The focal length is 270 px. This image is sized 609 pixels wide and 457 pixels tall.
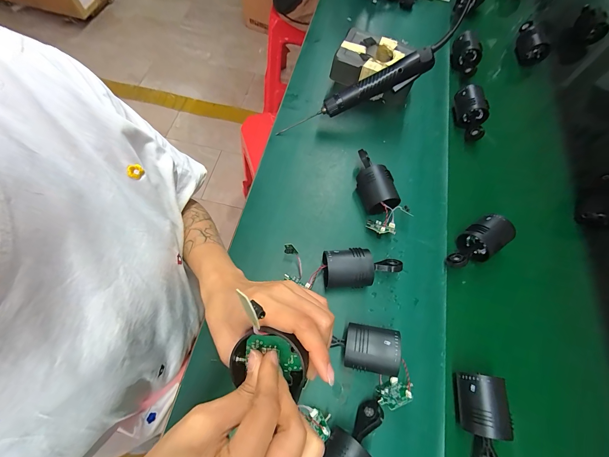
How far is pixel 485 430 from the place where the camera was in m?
0.320

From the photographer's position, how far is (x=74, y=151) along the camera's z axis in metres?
0.207

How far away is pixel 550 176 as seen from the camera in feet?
2.939

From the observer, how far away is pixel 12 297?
169 mm

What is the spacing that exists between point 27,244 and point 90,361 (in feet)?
0.330

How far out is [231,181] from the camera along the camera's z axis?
4.384ft

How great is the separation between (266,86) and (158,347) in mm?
1497

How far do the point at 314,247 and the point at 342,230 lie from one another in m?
0.058

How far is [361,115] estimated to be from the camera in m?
0.573

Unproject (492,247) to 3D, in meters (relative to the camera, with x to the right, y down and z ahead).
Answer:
(0.294, 0.030, 0.424)

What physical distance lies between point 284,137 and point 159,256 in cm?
34.3

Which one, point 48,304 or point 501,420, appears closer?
point 48,304

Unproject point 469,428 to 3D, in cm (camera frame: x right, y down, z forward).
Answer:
(20.1, 24.2, 33.0)

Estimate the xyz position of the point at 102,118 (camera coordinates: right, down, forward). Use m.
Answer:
(-0.164, -0.090, 0.221)

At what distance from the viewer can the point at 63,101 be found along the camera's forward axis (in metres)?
0.202

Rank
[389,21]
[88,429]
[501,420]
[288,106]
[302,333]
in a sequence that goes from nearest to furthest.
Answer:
[302,333], [88,429], [501,420], [288,106], [389,21]

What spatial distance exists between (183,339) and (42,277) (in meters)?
0.198

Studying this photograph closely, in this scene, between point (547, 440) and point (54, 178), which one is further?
point (547, 440)

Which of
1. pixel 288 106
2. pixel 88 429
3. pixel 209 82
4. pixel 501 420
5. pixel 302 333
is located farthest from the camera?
pixel 209 82

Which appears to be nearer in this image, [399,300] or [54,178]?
[54,178]

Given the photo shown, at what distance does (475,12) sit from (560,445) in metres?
1.152

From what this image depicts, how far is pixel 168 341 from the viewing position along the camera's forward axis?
1.044ft

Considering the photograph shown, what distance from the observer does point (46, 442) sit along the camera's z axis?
0.186m
